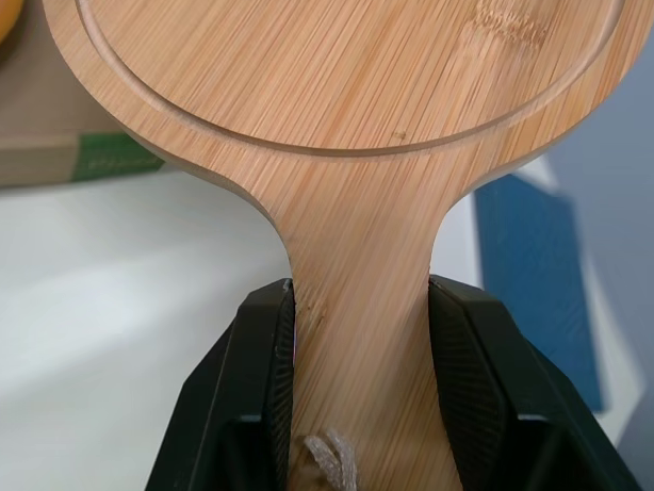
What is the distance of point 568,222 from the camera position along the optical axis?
470 millimetres

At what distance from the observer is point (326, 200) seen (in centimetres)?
10.2

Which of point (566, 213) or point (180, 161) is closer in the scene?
point (180, 161)

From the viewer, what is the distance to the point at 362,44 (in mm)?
116

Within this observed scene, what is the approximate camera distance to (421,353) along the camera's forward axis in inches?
3.52

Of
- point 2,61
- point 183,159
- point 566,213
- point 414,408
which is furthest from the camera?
point 566,213

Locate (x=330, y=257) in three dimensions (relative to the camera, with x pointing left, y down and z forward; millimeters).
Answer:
(-1, 3, 97)

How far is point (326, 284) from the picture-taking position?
0.095 meters

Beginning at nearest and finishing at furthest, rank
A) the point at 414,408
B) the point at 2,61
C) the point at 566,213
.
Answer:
the point at 414,408, the point at 2,61, the point at 566,213

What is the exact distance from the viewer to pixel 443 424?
8.4 cm

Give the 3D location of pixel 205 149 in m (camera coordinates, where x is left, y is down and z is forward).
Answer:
(0.032, -0.025, 0.109)

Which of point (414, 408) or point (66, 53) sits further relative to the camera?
point (66, 53)

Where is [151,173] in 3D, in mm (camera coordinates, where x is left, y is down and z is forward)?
(98, -40, 230)

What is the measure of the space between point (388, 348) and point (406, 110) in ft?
0.201

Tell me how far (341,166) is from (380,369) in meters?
0.050

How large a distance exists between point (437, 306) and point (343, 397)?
0.028m

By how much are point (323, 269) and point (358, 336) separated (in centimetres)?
1.7

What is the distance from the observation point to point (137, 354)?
0.206 m

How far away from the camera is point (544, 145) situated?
4.30 inches

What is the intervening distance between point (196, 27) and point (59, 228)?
0.133 metres

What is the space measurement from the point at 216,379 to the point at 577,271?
49.1 centimetres

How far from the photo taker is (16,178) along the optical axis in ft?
0.616

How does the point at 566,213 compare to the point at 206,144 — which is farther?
the point at 566,213
